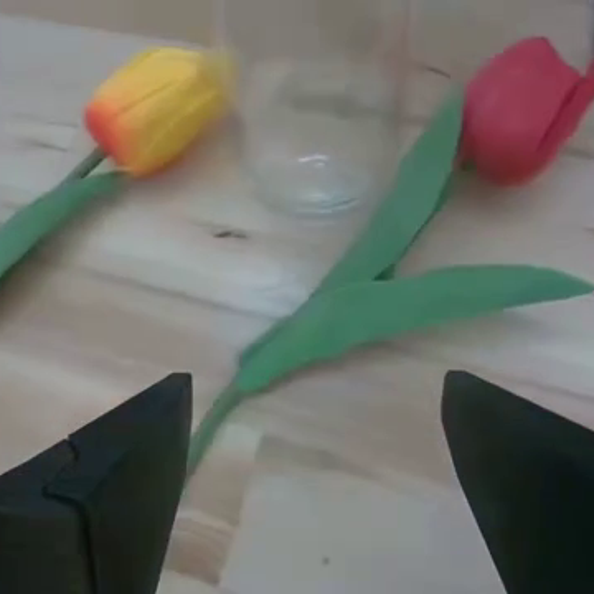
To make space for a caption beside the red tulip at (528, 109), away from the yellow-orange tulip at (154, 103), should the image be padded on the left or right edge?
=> Right.
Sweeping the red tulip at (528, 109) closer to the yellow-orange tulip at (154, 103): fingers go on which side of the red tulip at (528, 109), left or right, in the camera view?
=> Right.
